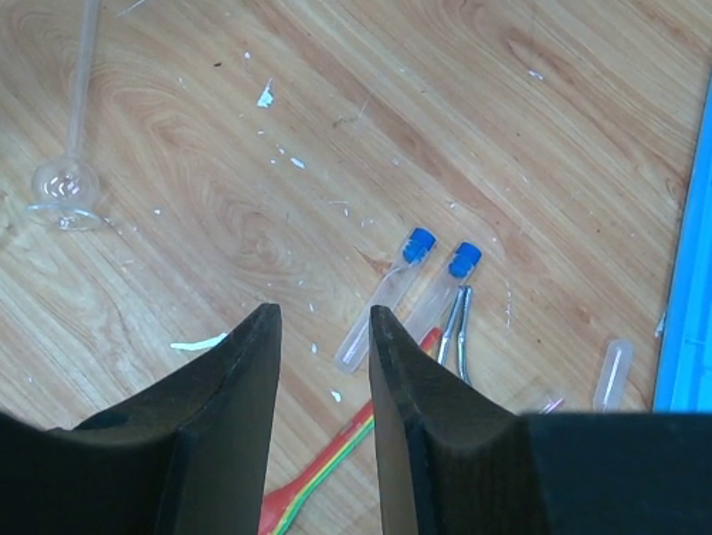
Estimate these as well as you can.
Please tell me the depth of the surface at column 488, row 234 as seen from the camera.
It's 30.5 cm away.
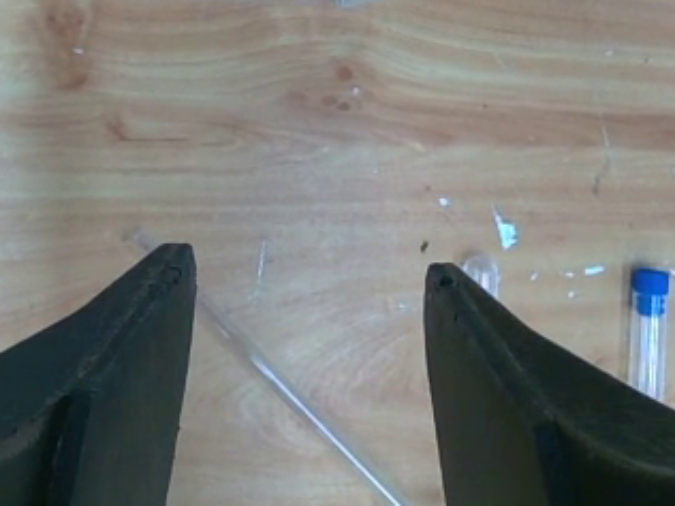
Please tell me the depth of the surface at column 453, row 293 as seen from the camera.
It's 12.5 cm away.
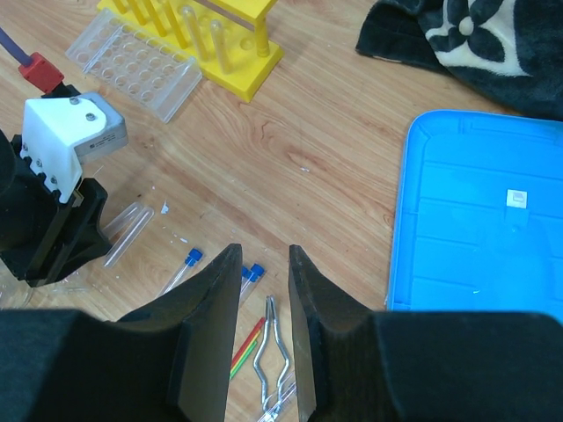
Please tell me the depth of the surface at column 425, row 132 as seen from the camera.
It's 37.9 cm away.
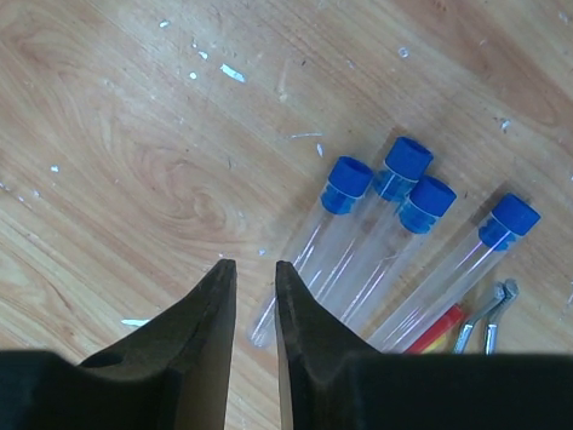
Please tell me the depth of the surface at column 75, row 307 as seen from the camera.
It's 20.0 cm away.
